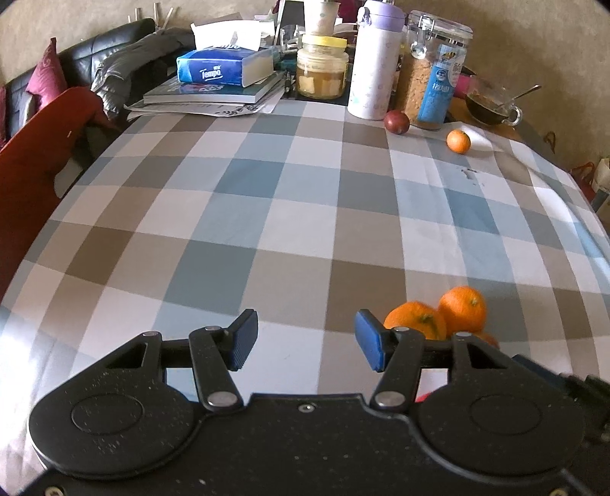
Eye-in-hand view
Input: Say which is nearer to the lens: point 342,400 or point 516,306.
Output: point 342,400
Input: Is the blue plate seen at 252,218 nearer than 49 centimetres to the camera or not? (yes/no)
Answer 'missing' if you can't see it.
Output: missing
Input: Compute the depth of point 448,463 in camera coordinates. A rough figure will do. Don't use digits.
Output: four centimetres
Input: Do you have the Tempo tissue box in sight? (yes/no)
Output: yes
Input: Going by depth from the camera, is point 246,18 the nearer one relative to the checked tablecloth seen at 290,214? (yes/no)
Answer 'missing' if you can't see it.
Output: no
